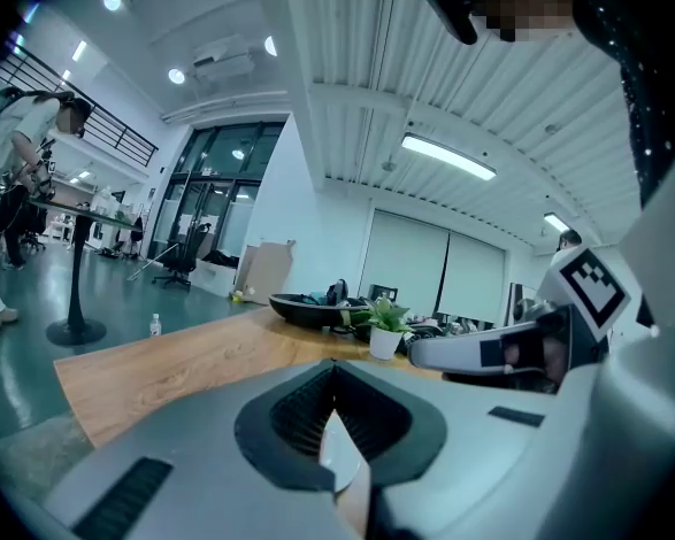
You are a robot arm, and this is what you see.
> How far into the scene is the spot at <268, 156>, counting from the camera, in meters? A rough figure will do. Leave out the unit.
3.72
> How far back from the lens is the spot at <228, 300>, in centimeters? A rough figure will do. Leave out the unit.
269
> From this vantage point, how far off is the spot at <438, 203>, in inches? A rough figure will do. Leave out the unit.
130
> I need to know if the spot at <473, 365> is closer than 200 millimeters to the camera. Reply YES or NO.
YES
